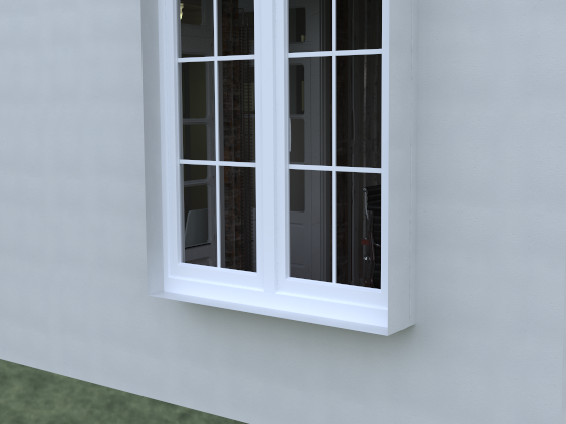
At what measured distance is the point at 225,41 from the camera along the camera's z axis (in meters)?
6.34

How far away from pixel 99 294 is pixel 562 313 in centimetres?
288

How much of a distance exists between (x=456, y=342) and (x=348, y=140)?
12.5 feet

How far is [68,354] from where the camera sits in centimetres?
571

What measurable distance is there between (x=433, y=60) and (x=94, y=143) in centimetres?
229

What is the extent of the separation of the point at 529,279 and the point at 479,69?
3.07 feet

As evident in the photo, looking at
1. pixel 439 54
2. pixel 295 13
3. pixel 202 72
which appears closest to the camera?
pixel 439 54

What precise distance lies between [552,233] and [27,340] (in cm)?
367

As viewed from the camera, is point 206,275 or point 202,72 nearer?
point 206,275

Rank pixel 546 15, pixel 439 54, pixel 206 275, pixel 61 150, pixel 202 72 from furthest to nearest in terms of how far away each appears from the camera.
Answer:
1. pixel 202 72
2. pixel 61 150
3. pixel 206 275
4. pixel 439 54
5. pixel 546 15

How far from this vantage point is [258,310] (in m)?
4.48

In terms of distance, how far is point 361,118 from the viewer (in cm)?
1049

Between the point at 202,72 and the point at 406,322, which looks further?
the point at 202,72

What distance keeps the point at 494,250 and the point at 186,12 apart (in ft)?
30.2

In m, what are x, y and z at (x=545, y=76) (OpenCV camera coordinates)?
(1.10, -0.57, 3.69)

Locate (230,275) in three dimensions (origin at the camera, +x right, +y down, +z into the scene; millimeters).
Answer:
(-276, 331, 4671)

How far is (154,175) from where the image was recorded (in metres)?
4.83

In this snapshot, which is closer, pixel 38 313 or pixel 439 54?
pixel 439 54

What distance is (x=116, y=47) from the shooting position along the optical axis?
518 centimetres

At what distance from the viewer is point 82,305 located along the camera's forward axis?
558cm

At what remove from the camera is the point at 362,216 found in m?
10.7

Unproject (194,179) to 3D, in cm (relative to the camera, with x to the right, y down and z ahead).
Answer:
(-62, -23, 623)

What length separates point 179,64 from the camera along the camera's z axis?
491 centimetres
